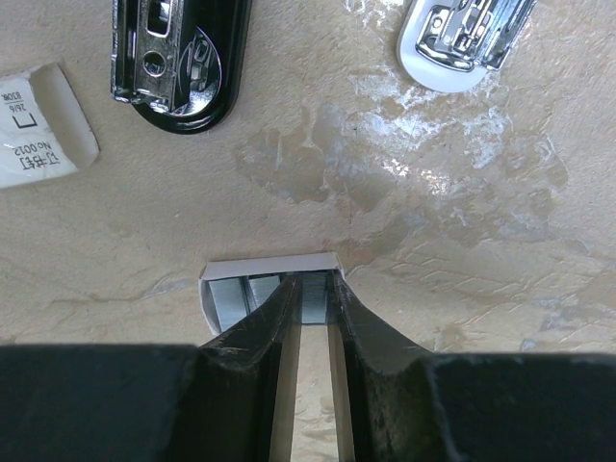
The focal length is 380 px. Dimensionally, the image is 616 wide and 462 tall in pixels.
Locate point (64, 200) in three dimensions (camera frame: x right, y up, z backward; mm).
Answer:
(-96, 14, -144)

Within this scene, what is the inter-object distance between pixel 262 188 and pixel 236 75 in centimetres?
4.1

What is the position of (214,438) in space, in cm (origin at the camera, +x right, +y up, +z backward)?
(-1.1, -2.2, -4.0)

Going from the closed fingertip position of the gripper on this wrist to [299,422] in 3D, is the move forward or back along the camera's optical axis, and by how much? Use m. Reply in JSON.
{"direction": "forward", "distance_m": 0.063}

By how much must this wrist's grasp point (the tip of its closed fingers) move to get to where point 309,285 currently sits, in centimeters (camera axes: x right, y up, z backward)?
(-0.1, -0.1, -0.2)

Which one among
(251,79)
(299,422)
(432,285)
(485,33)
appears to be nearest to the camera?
(485,33)

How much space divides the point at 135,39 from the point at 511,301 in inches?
6.94

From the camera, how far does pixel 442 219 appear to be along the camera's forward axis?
0.152m

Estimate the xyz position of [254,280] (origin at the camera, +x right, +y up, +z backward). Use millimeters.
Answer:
(-24, -17, -152)

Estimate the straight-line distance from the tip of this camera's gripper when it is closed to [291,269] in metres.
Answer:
0.010

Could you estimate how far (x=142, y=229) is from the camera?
15.1 cm

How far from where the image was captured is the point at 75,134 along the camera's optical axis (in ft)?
0.404

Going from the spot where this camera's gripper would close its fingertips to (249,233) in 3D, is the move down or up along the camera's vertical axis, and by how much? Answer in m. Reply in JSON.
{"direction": "up", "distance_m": 0.019}

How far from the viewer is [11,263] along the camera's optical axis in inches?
6.18

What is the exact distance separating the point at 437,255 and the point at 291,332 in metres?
0.087

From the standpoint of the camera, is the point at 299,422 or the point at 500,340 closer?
the point at 500,340

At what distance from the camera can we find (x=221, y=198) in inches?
5.72

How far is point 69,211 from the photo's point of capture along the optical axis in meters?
0.146

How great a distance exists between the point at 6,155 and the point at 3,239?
0.051 metres

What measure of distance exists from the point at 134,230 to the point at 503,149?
14.5cm

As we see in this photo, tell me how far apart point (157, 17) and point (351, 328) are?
0.089 m

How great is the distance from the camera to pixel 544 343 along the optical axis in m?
0.187

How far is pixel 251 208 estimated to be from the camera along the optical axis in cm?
14.8

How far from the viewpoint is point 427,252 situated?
0.159 metres

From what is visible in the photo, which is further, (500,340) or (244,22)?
(500,340)

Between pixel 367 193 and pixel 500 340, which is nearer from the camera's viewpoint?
pixel 367 193

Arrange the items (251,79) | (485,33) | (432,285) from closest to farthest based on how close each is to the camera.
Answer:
(485,33)
(251,79)
(432,285)
